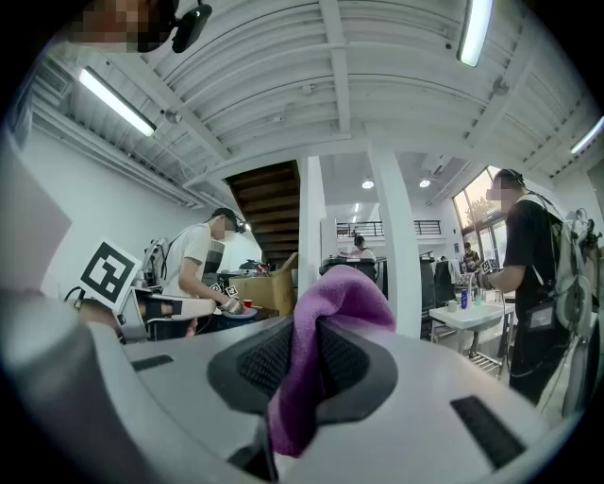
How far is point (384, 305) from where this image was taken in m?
0.102

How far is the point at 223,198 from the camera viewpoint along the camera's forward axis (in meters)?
2.770

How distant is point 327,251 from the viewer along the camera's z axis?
95.29 inches

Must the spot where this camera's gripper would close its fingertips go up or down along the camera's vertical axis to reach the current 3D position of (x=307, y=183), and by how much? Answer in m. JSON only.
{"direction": "up", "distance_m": 0.782}

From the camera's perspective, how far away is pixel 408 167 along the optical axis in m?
3.694

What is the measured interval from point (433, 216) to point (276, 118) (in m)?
7.516

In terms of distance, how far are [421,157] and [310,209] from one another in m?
4.422

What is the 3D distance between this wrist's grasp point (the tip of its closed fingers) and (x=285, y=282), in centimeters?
136.4

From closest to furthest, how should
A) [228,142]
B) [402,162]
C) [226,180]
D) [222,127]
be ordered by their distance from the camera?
1. [222,127]
2. [228,142]
3. [226,180]
4. [402,162]

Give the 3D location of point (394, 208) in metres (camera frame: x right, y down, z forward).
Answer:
(0.789, -0.319, 1.100)

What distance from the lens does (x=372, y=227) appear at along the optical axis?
6.035 m

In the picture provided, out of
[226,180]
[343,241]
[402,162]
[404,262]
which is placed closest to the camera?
[404,262]

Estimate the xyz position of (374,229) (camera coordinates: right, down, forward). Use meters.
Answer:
(3.047, -0.690, 5.838)

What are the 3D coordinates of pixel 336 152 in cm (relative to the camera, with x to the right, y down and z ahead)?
(40.9, -118.0, 161.1)

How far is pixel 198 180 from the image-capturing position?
192.9 centimetres

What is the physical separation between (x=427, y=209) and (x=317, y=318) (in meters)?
7.955

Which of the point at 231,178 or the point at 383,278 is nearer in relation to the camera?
the point at 383,278

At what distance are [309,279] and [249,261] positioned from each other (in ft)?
4.679

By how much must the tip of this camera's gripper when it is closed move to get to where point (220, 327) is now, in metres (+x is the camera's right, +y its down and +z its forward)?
(-0.497, 0.441, 0.604)

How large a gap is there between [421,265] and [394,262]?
601 millimetres

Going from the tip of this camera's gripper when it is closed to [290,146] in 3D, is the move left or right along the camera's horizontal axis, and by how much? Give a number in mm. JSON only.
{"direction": "left", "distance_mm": 168}

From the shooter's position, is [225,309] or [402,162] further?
[402,162]

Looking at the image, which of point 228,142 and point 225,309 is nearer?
point 225,309

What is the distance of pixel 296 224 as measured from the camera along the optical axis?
2.690 meters

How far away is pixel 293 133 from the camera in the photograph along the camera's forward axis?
1.551 m

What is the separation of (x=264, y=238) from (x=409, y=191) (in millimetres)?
5715

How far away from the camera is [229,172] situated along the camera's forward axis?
190.6cm
